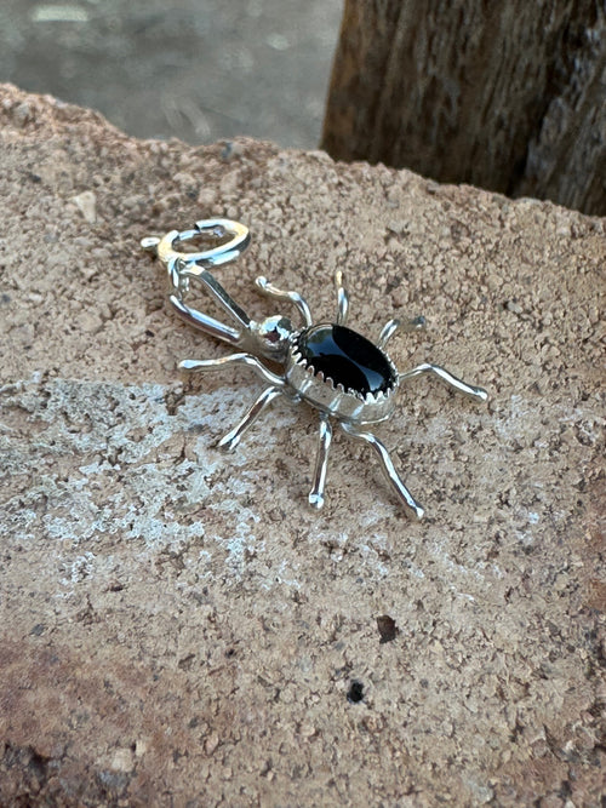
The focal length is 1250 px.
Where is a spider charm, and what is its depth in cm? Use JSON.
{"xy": [298, 353], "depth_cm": 10.4}
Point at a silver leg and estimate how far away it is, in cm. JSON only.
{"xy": [233, 361], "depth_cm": 10.4}
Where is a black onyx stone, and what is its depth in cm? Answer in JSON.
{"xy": [347, 359], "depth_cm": 10.2}
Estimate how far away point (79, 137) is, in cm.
11.7
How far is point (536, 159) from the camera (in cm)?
13.0
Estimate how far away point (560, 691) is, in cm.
9.2
